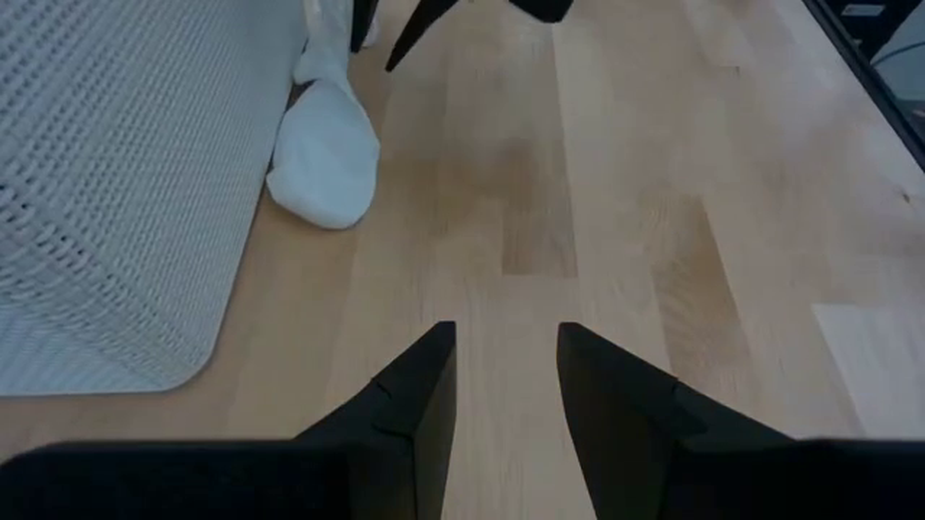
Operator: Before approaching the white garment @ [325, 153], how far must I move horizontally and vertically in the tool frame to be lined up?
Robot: left 0.100 m, up 0.020 m
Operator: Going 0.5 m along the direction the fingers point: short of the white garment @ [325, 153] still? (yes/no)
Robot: no
